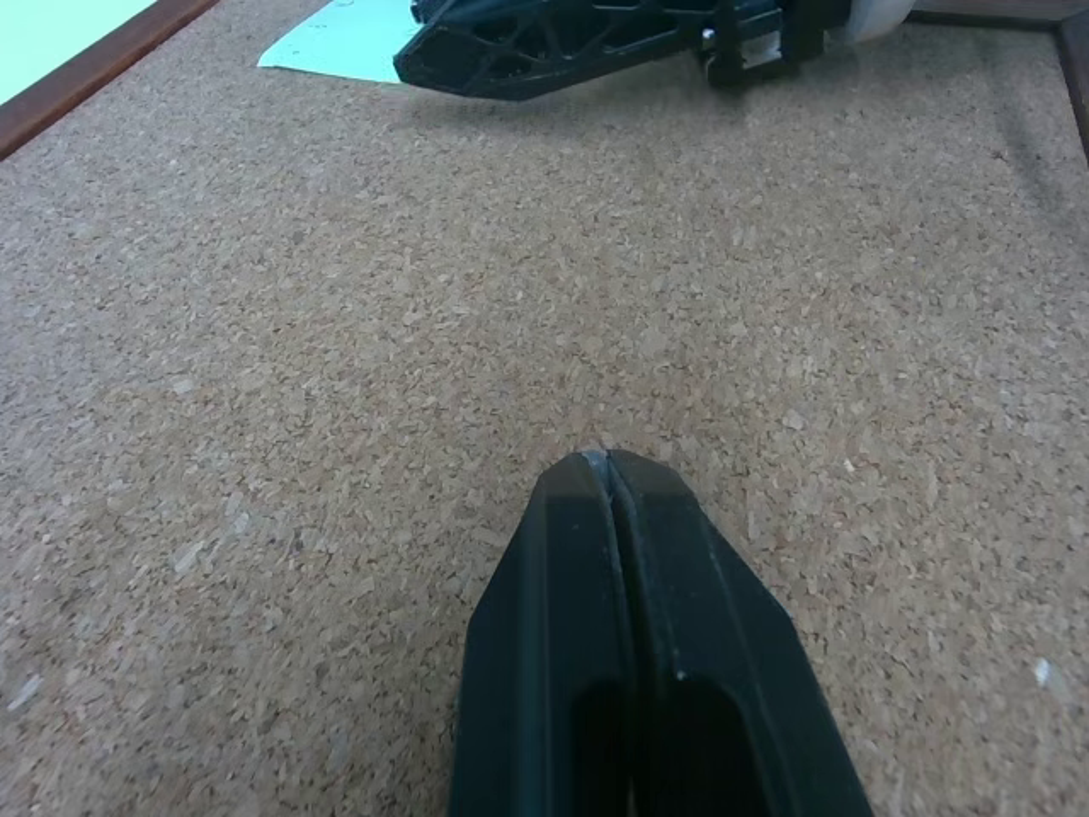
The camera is 9.2 cm above the table.
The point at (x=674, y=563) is 2.5 cm above the table.
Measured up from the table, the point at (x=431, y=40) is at 1.9 cm.
